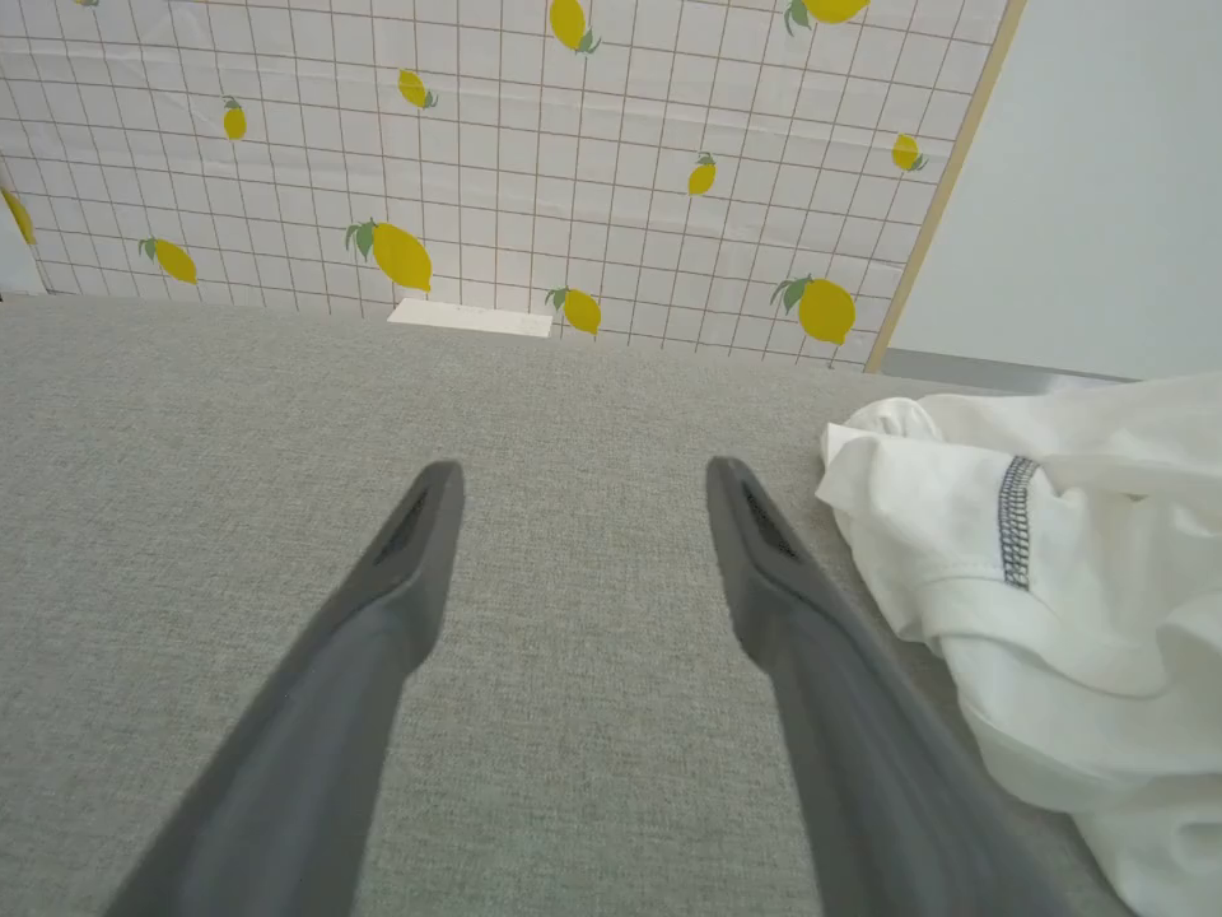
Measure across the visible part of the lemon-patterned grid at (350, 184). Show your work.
Real size ≈ 126.5 cm
Opposite edges: (1, 184), (936, 184)
Size in pixels = 936 − 1 = 935 px
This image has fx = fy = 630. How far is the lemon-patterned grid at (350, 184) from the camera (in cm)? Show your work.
Depth = focal length × real size / size in pixels = 630 × 126.5 / 935 = 85.2 cm
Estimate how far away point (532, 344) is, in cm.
38.4
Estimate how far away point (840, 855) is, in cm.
6.8
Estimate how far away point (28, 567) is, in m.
0.211
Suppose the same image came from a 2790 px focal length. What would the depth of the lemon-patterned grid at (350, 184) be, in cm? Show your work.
Depth = focal length × real size / size in pixels = 2790 × 126.5 / 935 = 377.5 cm
